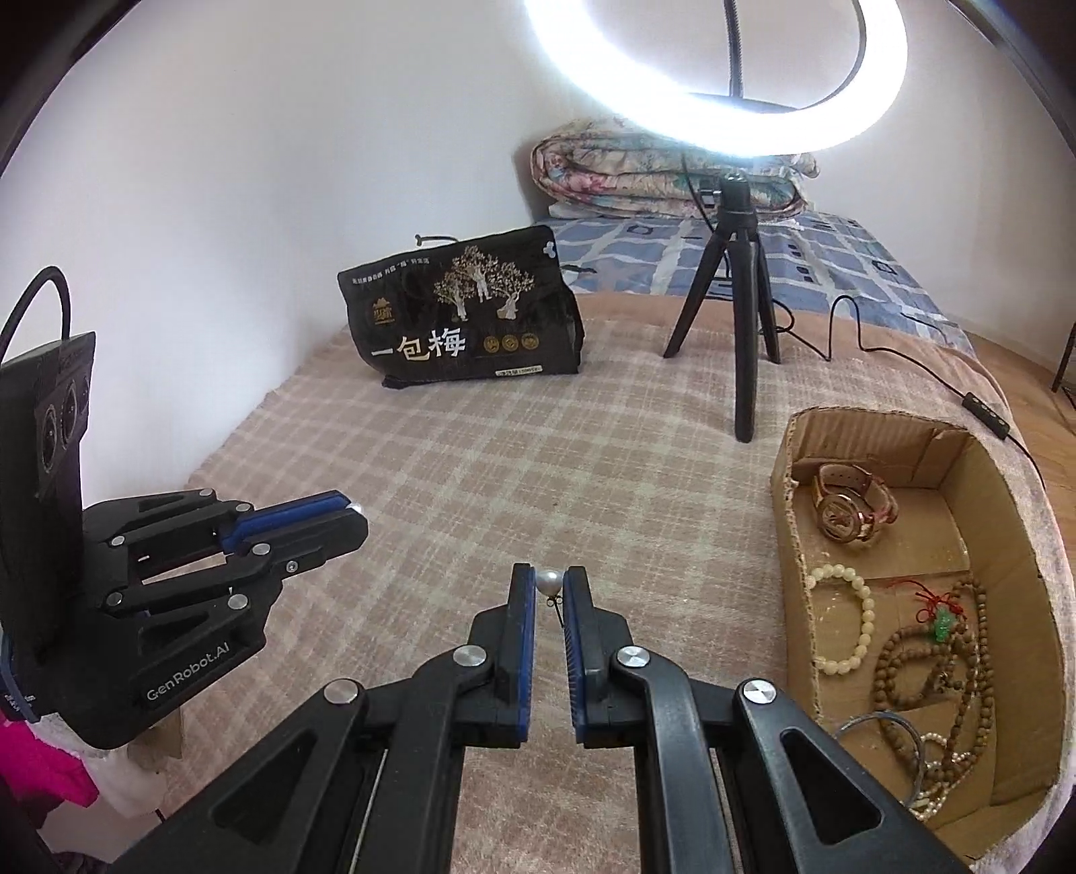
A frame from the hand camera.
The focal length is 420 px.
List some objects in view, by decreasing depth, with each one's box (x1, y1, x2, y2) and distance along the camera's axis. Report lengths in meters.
1. black plastic food bag: [338, 226, 584, 388]; 0.358 m
2. black tripod: [664, 172, 780, 442]; 0.247 m
3. gold wristwatch: [812, 463, 898, 543]; 0.187 m
4. white pearl necklace: [806, 563, 876, 676]; 0.157 m

